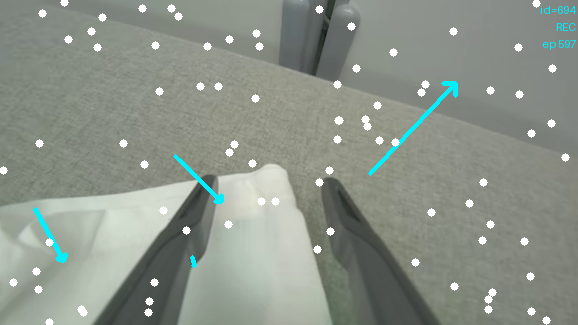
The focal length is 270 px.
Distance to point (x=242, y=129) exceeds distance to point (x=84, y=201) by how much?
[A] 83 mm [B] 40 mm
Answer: [B] 40 mm
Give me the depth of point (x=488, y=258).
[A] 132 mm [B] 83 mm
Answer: [A] 132 mm
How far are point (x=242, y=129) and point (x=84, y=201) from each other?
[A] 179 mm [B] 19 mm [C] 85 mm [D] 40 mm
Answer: [C] 85 mm
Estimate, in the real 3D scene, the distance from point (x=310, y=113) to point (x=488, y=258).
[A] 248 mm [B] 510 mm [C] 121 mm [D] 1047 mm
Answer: [C] 121 mm
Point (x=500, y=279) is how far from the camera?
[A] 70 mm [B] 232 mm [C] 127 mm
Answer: [C] 127 mm
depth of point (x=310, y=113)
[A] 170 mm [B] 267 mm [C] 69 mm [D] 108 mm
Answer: [A] 170 mm
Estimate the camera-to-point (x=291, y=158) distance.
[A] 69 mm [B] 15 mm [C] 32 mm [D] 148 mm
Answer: [D] 148 mm
